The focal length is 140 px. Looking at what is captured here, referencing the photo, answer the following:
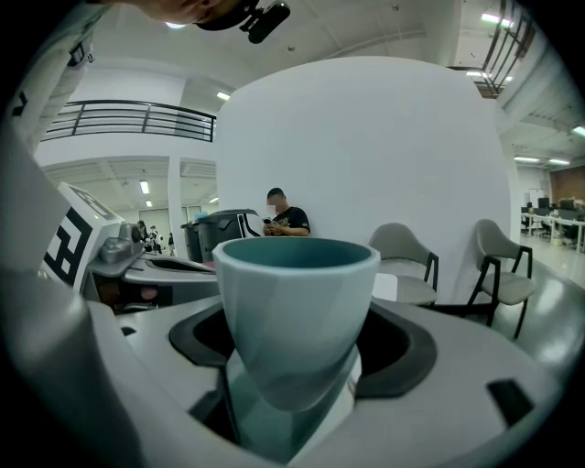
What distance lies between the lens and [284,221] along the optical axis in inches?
50.94

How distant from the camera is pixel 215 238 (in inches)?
48.48

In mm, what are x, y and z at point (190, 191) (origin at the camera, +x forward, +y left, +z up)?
(4649, 4013, 1643)

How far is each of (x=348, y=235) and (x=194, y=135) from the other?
11.768ft

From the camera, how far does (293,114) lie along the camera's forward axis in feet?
4.095

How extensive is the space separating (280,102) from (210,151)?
192.4 cm

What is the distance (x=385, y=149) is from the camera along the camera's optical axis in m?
0.838

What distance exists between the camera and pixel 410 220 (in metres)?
0.833

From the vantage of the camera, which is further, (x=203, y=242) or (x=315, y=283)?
(x=203, y=242)

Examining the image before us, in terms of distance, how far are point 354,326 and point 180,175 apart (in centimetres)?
423.6

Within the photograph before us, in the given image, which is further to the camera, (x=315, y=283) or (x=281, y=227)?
(x=281, y=227)

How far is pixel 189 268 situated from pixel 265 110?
2173 millimetres

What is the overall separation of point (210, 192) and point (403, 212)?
6306 mm

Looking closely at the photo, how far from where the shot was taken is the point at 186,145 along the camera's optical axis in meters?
2.029

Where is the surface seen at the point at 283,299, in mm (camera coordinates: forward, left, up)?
(51, 4, -25)

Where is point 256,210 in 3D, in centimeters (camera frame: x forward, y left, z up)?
(182.8, 48.3, 32.1)

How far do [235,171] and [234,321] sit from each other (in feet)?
7.900

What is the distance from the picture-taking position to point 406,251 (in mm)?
830

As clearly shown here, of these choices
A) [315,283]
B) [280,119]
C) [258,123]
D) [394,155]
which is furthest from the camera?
[258,123]

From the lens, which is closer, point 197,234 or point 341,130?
point 341,130

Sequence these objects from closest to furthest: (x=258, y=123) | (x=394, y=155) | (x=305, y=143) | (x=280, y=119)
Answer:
(x=394, y=155)
(x=305, y=143)
(x=280, y=119)
(x=258, y=123)

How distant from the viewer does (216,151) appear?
243.2 centimetres

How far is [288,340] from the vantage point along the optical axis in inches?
2.10
